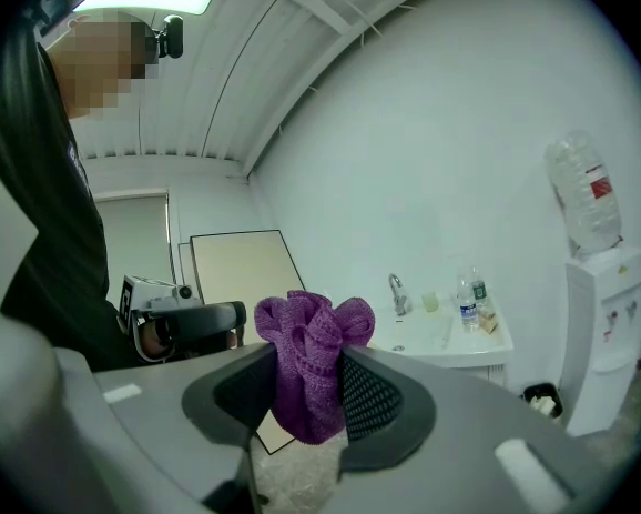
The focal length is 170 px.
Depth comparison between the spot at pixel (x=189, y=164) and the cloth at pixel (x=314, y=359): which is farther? The more distant is the spot at pixel (x=189, y=164).
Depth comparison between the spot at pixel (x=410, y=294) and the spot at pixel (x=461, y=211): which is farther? The more distant is the spot at pixel (x=410, y=294).
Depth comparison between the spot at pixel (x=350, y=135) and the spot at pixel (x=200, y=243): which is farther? The more distant is the spot at pixel (x=200, y=243).
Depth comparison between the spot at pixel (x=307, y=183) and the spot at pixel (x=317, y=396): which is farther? The more distant is the spot at pixel (x=307, y=183).
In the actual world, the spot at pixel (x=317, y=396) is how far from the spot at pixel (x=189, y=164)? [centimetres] About 245.7cm, straight-line.
